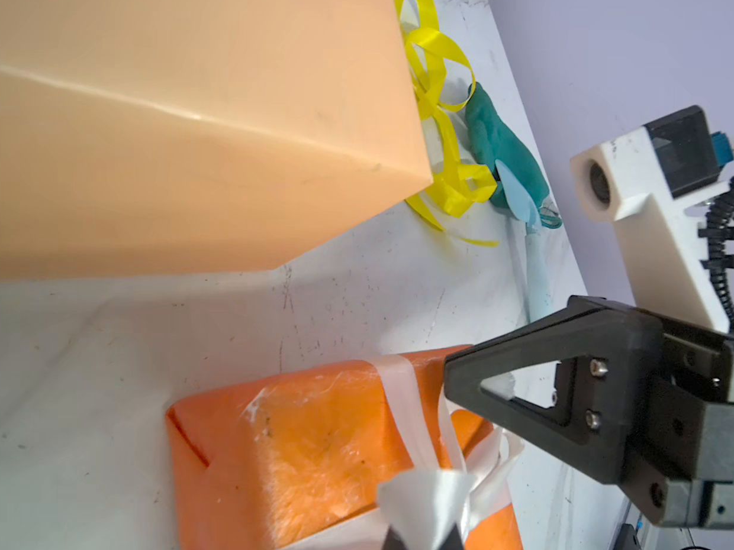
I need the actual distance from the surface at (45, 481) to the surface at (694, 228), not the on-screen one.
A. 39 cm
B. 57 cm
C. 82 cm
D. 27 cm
D
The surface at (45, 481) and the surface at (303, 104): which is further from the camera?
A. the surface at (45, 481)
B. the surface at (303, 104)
A
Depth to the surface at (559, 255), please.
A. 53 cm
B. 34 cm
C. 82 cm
A
